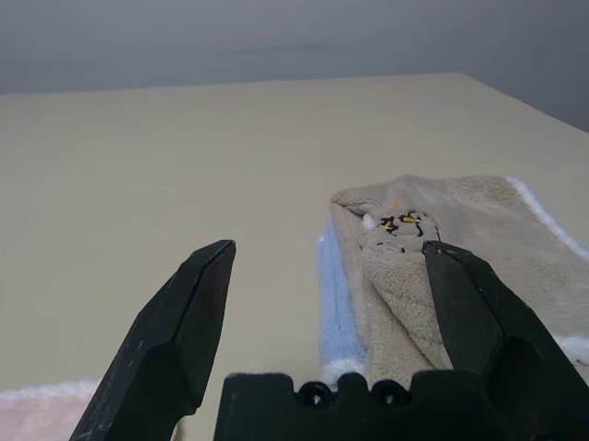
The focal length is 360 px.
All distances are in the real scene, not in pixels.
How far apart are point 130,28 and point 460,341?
897mm

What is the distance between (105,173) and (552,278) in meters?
0.485

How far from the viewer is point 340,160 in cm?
45.8

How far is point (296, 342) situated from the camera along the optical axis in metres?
0.213

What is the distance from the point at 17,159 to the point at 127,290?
424 mm

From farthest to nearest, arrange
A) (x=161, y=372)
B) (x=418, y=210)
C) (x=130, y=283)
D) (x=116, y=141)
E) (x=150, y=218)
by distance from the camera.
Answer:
(x=116, y=141), (x=150, y=218), (x=130, y=283), (x=418, y=210), (x=161, y=372)

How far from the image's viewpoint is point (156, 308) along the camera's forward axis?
0.084 m

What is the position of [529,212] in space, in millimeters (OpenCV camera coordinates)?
(150, -5, 222)

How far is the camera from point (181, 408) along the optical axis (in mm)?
84

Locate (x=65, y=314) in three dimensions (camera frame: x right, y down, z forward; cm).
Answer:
(-15.3, 6.4, 24.5)

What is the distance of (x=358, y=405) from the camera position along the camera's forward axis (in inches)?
2.41

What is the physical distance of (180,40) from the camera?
0.790m

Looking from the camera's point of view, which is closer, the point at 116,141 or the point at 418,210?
the point at 418,210

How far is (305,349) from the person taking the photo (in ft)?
0.686

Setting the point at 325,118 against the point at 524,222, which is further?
the point at 325,118

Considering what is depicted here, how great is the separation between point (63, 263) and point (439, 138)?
0.483 metres

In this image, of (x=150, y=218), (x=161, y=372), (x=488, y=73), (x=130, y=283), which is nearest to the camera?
(x=161, y=372)

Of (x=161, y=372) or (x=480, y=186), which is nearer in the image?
(x=161, y=372)

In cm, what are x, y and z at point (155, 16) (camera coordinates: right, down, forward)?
(-28.5, -43.7, 75.8)

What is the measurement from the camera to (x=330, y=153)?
478 millimetres

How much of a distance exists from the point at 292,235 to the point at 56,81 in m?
0.810

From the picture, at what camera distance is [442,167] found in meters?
0.422

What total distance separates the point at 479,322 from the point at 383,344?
67 mm
